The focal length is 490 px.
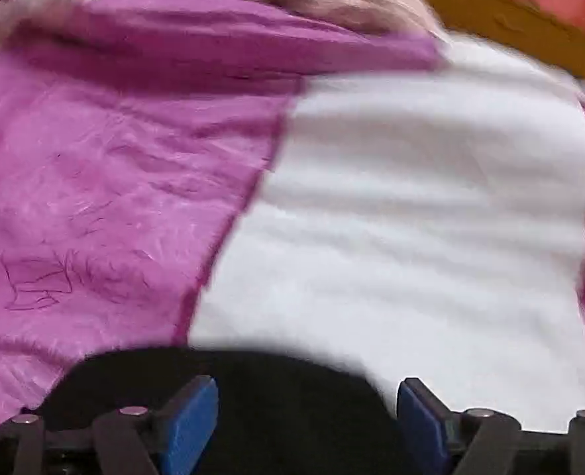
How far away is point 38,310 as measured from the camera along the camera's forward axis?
0.27m

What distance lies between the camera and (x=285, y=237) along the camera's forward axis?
0.38m

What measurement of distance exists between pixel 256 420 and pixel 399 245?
22.6 centimetres

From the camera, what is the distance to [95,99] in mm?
516

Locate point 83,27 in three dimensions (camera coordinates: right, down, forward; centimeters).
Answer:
(-25.4, -26.0, 53.3)

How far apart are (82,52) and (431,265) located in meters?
0.47

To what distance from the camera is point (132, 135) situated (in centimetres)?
46.9

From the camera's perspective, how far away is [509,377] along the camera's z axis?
0.31 meters

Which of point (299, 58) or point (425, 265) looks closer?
point (425, 265)

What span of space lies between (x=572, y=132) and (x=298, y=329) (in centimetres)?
33.1

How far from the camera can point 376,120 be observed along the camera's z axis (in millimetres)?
455

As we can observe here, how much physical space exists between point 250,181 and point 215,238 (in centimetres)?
8.5

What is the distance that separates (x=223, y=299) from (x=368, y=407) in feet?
0.42

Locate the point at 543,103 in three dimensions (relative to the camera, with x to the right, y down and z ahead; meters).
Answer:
(0.254, -0.142, 0.452)

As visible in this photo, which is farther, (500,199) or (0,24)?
(0,24)

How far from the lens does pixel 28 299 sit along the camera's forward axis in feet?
0.91

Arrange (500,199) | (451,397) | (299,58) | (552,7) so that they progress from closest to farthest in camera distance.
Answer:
(451,397) → (500,199) → (299,58) → (552,7)

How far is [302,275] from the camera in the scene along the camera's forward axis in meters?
0.35

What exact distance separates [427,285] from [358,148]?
6.02 inches

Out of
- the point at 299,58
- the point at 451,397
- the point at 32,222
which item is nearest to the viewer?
the point at 451,397

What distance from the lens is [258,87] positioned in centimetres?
51.8

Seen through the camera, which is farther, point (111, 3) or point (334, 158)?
point (111, 3)

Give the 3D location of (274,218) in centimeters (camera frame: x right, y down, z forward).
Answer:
(-1.4, -1.6, 40.2)
